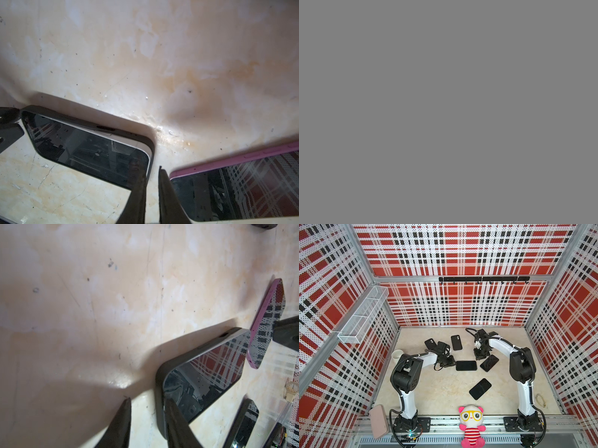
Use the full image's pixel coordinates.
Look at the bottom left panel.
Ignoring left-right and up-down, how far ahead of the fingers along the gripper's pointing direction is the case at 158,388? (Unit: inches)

0.5in

